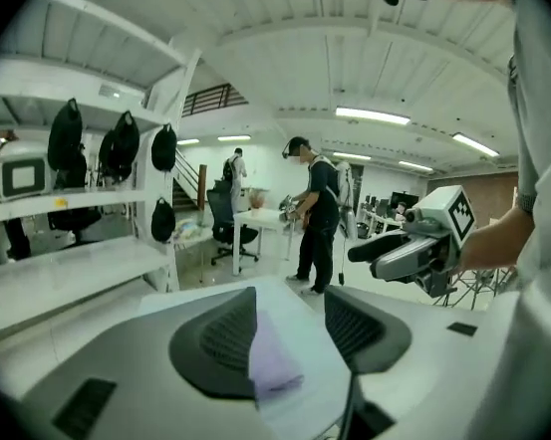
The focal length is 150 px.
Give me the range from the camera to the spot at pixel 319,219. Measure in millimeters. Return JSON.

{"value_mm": 1355}

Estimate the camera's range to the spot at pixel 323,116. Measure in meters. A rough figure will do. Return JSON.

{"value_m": 2.58}

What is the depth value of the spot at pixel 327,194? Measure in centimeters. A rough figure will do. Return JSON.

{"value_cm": 129}

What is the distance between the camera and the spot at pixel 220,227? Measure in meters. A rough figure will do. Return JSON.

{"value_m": 1.91}

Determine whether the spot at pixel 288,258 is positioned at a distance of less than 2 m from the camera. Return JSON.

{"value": false}

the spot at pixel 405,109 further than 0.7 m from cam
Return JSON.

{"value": true}

